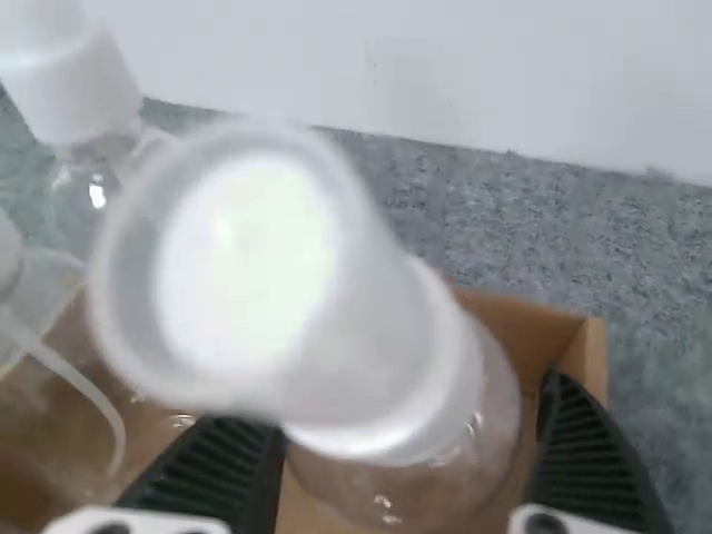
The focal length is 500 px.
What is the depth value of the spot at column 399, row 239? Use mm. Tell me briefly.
About 234 mm.
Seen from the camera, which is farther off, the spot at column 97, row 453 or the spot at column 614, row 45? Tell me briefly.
The more distant is the spot at column 614, row 45.
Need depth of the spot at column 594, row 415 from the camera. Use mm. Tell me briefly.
It's roughly 100 mm from the lens.
